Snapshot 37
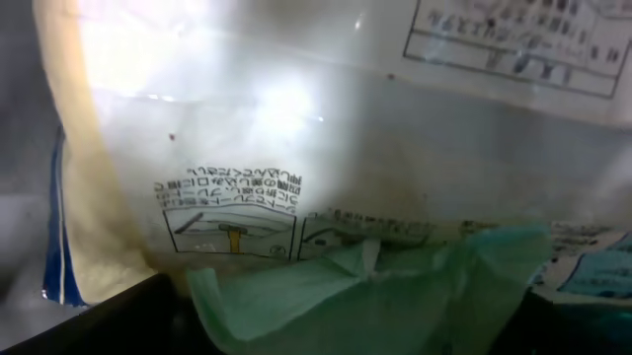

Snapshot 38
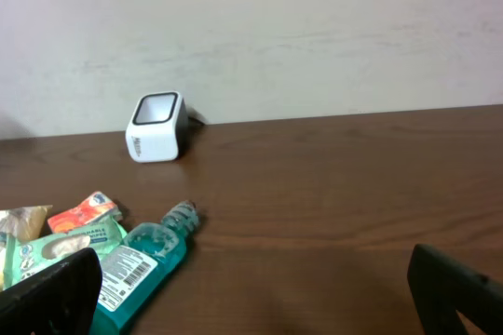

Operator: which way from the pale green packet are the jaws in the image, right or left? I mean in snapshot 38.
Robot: Right.
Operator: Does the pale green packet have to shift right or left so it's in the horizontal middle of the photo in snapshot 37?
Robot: Left.
